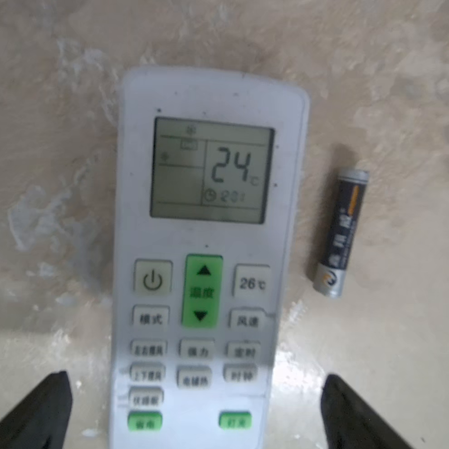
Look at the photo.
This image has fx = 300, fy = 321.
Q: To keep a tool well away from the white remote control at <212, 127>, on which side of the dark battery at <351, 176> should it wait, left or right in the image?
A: right
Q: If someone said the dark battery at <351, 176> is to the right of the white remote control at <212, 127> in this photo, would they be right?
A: yes
